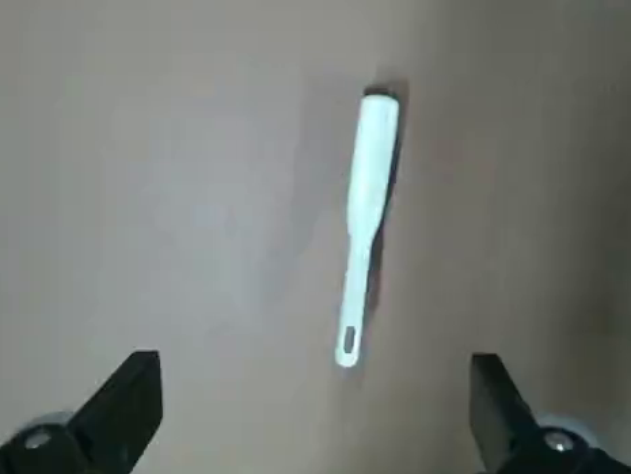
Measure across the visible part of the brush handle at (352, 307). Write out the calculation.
Actual span ≈ 12.8 cm
Edge pixels: (345, 367), (361, 240)
Span in the image = √((361 − 345)² + (367 − 240)²) = 128 px
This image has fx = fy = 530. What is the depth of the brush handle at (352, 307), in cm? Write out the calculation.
Distance from the camera = focal length × actual span / span in the image = 530 × 12.8 / 128 = 53.0 cm
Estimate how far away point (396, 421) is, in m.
0.64
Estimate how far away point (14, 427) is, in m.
0.64
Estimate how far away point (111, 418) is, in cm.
11.2
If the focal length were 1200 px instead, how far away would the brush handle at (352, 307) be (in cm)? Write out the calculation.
Distance from the camera = focal length × actual span / span in the image = 1200 × 12.8 / 128 = 120.0 cm
